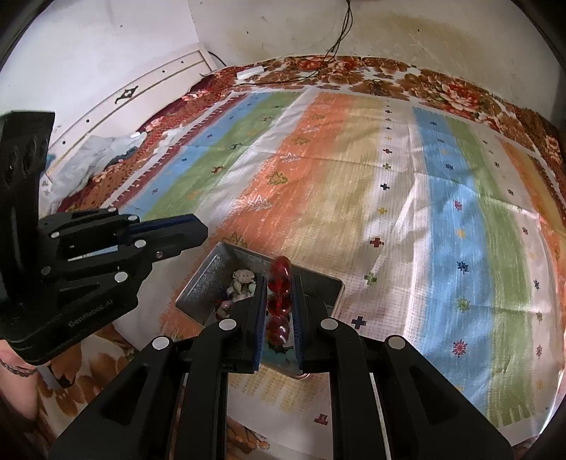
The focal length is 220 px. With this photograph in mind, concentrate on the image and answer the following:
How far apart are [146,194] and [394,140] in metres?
0.580

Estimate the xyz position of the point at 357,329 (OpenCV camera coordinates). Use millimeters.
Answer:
(80, 104, 205)

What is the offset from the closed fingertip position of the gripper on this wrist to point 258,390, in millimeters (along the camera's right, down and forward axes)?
(-26, 127, 51)

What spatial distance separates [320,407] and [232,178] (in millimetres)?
389

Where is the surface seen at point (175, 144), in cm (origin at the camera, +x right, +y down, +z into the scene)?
(-32.3, -26.8, 56.8)

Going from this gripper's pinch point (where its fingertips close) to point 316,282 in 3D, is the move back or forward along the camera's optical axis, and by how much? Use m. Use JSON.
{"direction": "forward", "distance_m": 0.070}

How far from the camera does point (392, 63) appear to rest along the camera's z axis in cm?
64.4

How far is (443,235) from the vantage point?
258 millimetres

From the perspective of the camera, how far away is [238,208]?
1.149 feet

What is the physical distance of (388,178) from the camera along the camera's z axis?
34.2 cm

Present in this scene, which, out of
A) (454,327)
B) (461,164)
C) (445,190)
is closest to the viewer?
(454,327)

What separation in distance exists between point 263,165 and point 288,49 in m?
0.916

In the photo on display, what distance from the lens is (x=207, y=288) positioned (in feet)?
0.739

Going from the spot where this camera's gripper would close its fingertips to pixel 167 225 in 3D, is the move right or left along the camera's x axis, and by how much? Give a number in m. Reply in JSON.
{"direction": "left", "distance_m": 0.075}

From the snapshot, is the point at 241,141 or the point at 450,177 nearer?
the point at 450,177

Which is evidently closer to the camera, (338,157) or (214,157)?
(338,157)

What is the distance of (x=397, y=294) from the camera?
0.219 metres

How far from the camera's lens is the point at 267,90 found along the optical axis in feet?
2.387

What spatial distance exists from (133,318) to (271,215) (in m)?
0.267

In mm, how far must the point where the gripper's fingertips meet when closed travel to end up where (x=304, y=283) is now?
86

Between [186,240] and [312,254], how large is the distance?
0.601 feet

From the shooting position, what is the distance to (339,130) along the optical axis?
1.518 ft

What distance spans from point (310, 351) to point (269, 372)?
0.534ft

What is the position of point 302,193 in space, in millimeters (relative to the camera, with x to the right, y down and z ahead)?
(33, -64, 352)

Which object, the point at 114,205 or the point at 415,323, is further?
the point at 114,205

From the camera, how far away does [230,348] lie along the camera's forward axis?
69 mm

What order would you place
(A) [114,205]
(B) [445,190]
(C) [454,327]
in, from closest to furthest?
1. (C) [454,327]
2. (B) [445,190]
3. (A) [114,205]
